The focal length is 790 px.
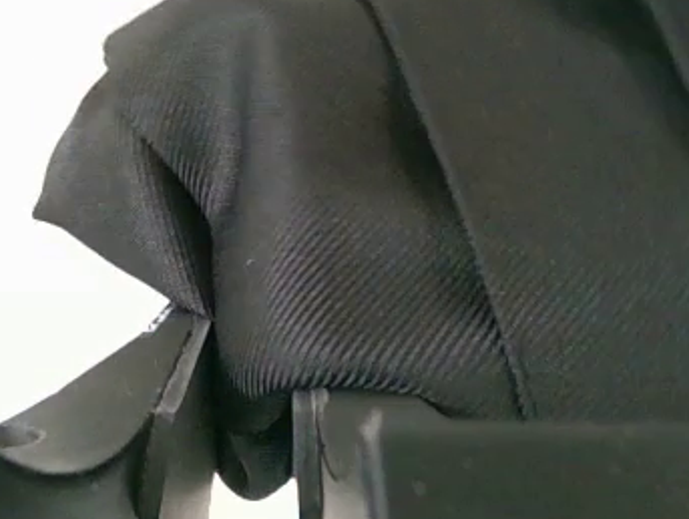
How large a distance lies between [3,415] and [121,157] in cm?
42.7

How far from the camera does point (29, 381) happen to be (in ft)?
1.549

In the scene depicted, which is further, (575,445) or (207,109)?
(207,109)

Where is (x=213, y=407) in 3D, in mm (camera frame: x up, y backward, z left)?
(-22, -118, 20)

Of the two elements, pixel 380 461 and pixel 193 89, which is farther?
pixel 193 89

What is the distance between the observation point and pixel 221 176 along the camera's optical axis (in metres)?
0.117

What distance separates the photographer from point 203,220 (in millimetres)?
119

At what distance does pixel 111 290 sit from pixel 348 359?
0.346 m

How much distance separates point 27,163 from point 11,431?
0.406m

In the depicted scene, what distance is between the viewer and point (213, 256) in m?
0.115

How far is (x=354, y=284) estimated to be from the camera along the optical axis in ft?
0.348

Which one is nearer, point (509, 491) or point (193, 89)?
point (509, 491)

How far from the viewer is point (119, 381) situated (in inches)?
3.62

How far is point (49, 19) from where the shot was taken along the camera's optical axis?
1.364ft

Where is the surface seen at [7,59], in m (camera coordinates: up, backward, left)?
(0.117, -0.441, 0.197)

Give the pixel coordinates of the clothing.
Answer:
(452, 176)

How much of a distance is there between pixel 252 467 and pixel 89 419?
43 millimetres

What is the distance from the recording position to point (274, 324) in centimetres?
10.2
